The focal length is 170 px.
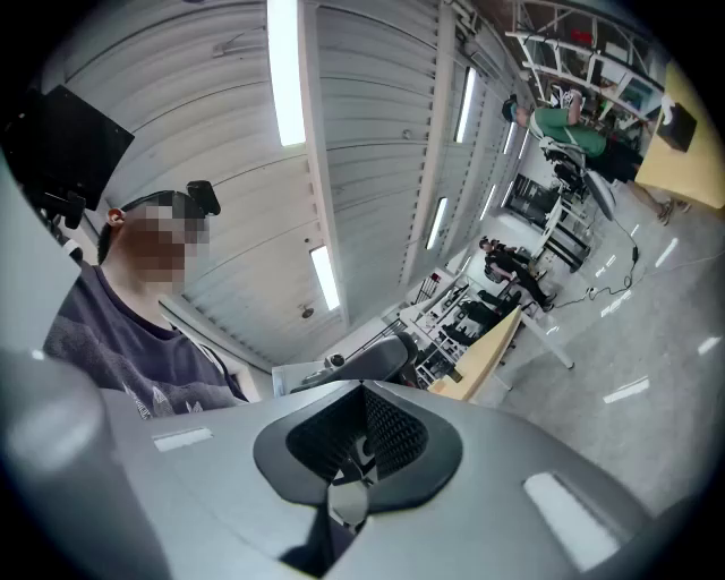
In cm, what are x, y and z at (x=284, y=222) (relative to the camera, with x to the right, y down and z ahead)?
(-83.5, -78.0, 166.6)

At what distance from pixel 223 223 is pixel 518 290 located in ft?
16.78

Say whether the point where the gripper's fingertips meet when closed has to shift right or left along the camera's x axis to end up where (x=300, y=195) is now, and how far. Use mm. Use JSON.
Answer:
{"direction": "left", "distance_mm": 639}

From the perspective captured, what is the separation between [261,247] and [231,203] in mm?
559

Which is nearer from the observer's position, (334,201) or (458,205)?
(334,201)

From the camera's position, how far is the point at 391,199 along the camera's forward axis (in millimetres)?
2444

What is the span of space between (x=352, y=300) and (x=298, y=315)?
4.068ft

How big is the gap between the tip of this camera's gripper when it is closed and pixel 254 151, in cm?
180.9

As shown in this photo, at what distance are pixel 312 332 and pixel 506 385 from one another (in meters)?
3.32

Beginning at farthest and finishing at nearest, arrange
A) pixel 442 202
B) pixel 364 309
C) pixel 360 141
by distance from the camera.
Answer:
1. pixel 364 309
2. pixel 442 202
3. pixel 360 141

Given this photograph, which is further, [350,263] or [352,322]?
[352,322]

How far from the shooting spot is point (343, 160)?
1601mm

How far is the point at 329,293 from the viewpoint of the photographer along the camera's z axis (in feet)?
7.71

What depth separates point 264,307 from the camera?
7.223ft

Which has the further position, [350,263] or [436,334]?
[436,334]

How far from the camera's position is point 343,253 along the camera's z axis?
2585 millimetres

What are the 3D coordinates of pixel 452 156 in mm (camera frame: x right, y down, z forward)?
(1734, -2674, 2549)

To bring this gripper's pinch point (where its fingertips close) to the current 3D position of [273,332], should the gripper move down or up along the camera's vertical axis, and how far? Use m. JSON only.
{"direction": "down", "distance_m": 0.567}

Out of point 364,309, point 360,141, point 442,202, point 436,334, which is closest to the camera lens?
point 360,141

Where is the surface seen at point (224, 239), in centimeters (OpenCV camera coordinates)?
(-133.4, -53.9, 135.2)

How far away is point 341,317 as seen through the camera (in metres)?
3.64

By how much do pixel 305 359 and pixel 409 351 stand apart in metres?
4.28

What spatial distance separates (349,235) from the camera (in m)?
2.42

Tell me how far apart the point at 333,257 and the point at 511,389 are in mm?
2801

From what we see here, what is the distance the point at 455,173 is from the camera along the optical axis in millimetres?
2974

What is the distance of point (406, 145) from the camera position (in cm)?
188.3

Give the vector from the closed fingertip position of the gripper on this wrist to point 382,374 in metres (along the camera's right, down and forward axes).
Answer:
(0.021, 0.005, 0.011)
